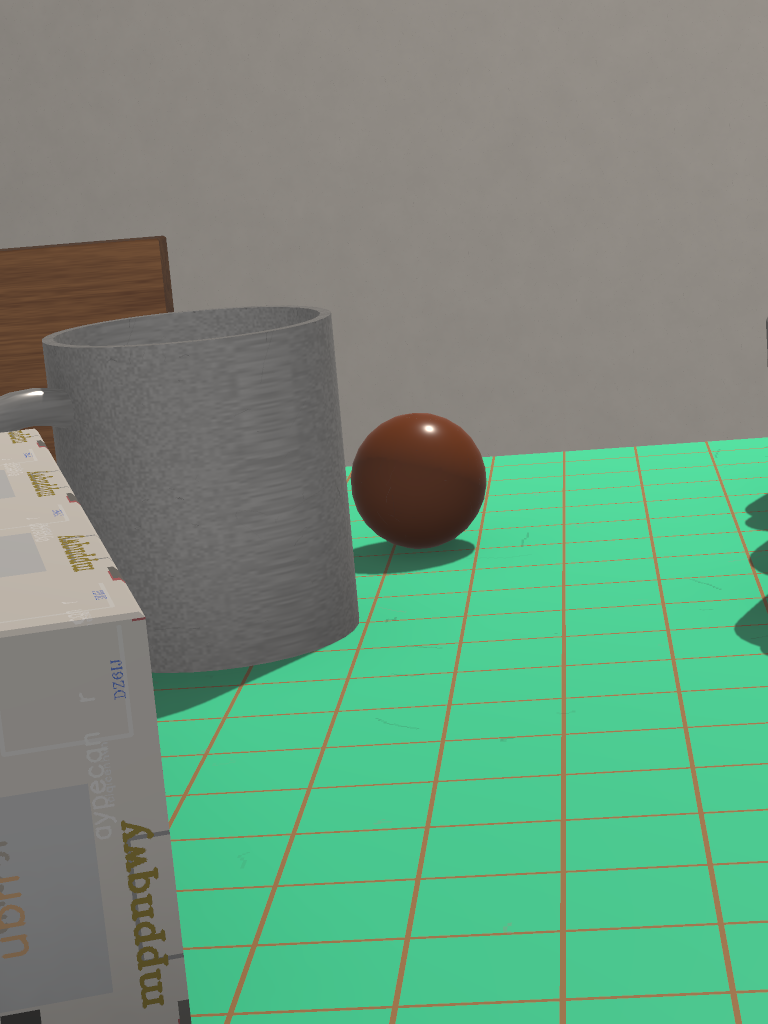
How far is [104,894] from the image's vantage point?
0.324m

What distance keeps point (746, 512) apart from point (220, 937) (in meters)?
0.342

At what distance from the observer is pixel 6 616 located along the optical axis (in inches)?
12.69

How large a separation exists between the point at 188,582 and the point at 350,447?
11.426ft

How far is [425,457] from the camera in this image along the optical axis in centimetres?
63.9

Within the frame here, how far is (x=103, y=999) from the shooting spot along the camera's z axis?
0.327m

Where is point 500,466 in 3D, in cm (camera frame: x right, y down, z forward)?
(4.4, -1.7, 78.6)

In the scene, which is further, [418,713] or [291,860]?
[418,713]

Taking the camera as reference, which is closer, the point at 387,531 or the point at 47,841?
the point at 47,841

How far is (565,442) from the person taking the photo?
3.899 metres

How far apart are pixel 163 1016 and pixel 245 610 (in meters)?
0.219

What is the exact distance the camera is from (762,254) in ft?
12.219

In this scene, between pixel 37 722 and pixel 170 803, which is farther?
pixel 170 803

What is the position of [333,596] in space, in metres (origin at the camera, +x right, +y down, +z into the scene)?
(-0.014, 0.023, 0.559)

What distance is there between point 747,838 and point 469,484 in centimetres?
26.1

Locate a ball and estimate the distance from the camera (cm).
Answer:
(418, 480), 63.8 cm

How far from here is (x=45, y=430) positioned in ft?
11.728

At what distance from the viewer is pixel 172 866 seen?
32.6 centimetres
